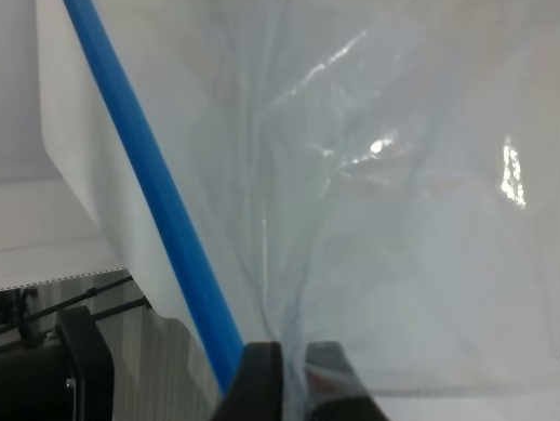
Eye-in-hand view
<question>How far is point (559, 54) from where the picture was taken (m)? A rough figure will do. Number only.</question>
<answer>0.23</answer>
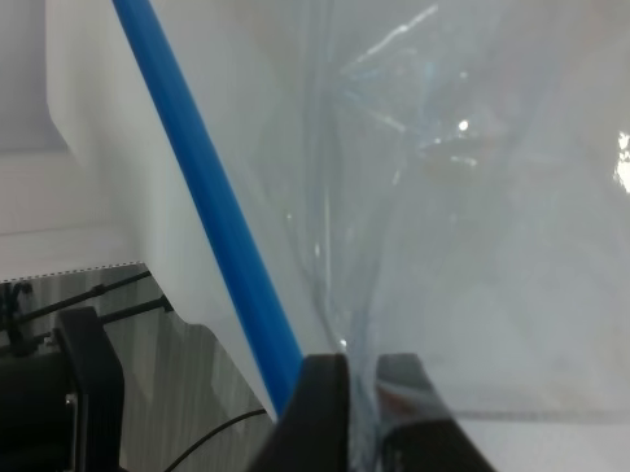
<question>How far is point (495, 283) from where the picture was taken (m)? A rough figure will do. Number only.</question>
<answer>0.29</answer>
